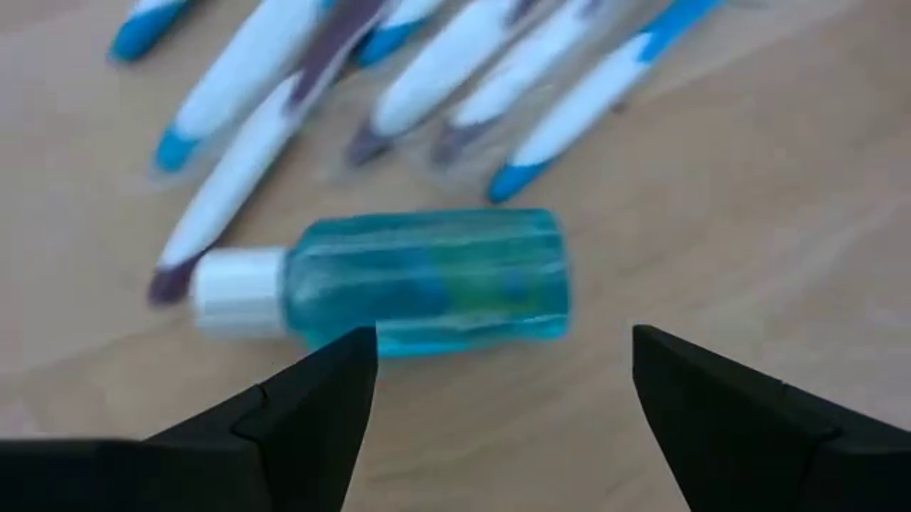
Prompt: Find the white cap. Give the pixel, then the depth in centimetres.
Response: x=239, y=292, 10.8 centimeters

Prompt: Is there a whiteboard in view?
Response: No

